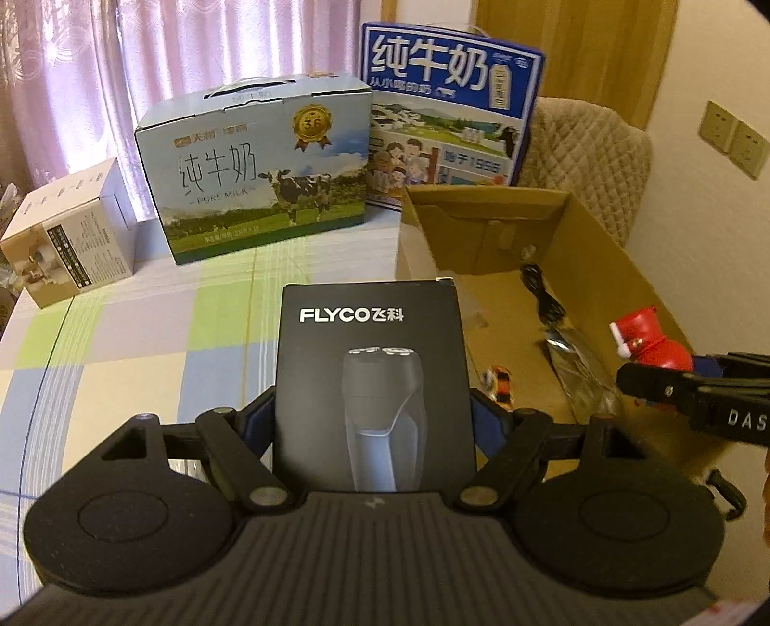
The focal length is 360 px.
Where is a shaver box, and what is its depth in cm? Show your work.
Position in the image: (373, 400)
Edges: (276, 389), (468, 389)
Span in pixels = 468 - 276 = 192 px
Actual span: about 7.3 cm
Depth = focal length * actual span / span in pixels = 360 * 7.3 / 192 = 13.7 cm
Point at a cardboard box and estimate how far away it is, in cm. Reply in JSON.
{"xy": [252, 162], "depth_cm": 37.4}
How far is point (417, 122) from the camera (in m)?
0.423
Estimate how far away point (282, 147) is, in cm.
37.5
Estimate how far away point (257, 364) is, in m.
0.348
